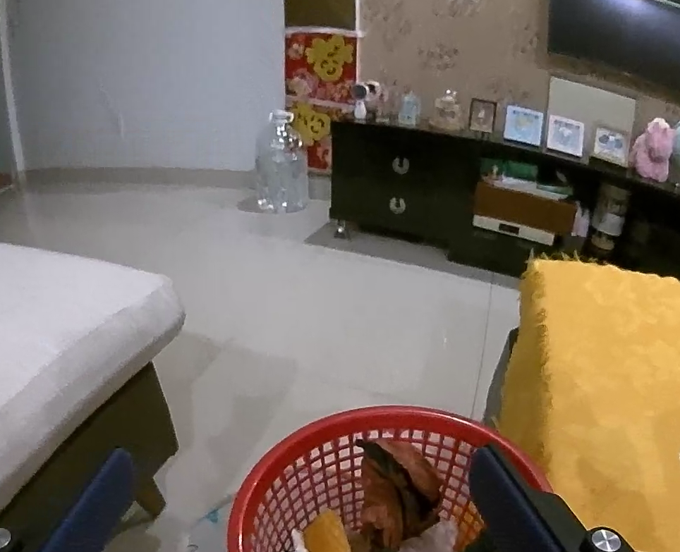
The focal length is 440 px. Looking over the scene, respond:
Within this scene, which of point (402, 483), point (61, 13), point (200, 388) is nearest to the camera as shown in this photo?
point (402, 483)

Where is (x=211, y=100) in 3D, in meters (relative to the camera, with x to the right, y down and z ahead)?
(-0.630, -0.913, 2.039)

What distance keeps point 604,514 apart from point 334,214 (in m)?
1.415

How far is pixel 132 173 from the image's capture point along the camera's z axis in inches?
94.27

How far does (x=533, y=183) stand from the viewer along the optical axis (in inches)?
53.71

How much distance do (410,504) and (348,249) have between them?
50.43 inches

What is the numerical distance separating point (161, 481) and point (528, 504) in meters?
0.757

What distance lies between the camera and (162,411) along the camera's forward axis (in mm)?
521

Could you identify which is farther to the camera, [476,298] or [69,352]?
[476,298]

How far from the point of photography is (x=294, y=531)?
28.2 centimetres

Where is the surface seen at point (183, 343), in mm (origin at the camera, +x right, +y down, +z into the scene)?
(-391, 164, 1031)

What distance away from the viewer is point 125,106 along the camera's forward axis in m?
2.219

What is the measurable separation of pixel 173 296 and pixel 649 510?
0.516 metres

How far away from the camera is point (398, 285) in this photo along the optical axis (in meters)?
1.326

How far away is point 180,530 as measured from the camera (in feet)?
1.922

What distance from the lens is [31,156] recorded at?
8.837ft

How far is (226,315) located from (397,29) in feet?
4.404

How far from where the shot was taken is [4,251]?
1.639ft

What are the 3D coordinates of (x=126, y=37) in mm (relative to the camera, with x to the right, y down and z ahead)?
(-1151, -1408, 2000)

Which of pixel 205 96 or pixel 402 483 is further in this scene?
pixel 205 96

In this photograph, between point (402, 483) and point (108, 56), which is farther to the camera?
point (108, 56)

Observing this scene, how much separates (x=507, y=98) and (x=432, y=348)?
3.725 ft

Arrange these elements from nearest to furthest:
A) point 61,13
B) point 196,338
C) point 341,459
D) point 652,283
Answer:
point 341,459, point 652,283, point 196,338, point 61,13
